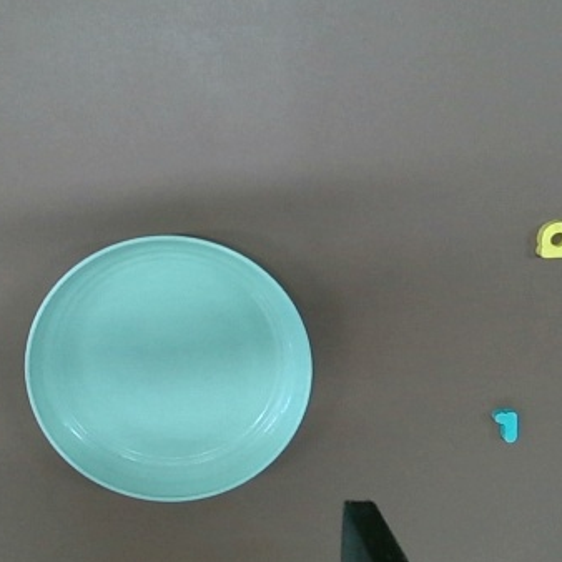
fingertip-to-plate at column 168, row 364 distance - 30.1 cm
